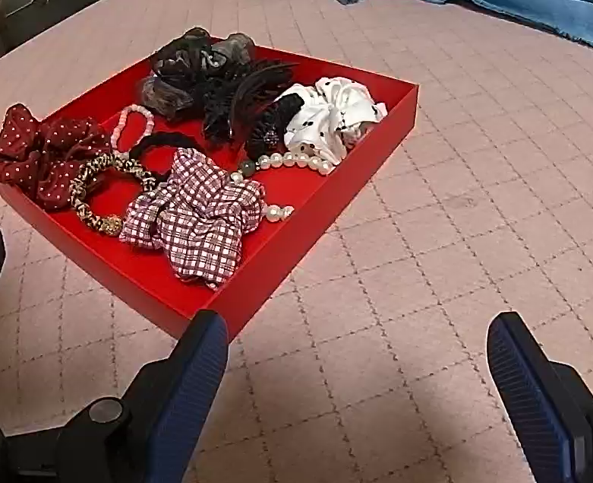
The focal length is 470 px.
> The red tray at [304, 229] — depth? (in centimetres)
25
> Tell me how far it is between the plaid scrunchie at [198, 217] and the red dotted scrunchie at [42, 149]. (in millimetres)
148
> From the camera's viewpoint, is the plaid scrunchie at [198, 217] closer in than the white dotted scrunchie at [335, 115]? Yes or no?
Yes
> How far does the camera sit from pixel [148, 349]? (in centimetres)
22
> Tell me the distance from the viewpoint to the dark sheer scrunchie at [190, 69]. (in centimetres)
33
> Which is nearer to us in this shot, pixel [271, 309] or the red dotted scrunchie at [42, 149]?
pixel [271, 309]
